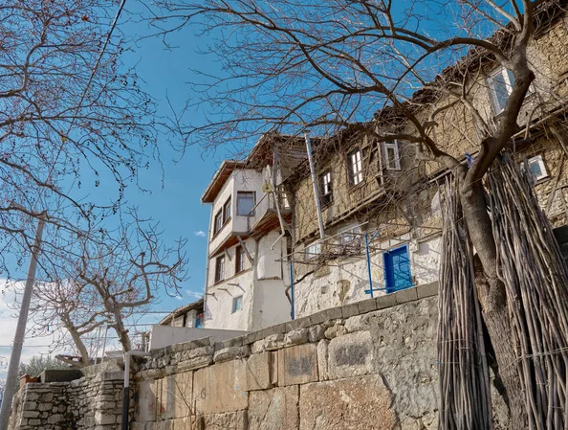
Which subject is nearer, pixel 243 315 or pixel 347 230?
pixel 347 230

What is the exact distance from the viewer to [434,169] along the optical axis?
32.5ft

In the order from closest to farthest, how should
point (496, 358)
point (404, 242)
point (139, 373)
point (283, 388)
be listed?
1. point (496, 358)
2. point (283, 388)
3. point (139, 373)
4. point (404, 242)

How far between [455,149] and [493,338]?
7.46 metres

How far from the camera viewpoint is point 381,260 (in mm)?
11175

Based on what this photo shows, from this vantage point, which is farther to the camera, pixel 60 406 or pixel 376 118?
pixel 60 406

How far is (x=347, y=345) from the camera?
379cm

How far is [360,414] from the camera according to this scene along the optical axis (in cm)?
349

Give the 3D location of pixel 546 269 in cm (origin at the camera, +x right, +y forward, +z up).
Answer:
(144, 253, -30)

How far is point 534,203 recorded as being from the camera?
2.79 metres

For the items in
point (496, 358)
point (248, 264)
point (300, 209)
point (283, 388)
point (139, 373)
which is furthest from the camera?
point (248, 264)

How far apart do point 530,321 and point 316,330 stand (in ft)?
6.52

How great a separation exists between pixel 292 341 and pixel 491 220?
84.4 inches

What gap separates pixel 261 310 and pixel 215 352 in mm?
10817

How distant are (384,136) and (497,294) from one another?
1.62 metres

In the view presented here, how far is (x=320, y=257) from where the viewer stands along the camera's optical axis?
1262cm

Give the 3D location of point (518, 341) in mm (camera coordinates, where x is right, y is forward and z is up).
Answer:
(1286, 2523, -692)

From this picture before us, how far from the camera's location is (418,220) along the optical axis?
34.0 ft

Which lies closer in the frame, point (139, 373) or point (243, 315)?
point (139, 373)

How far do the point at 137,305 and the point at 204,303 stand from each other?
997 cm

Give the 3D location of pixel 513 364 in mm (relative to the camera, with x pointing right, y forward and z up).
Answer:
(1263, 2538, -822)

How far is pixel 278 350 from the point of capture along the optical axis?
4474mm

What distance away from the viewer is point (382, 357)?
3470 mm
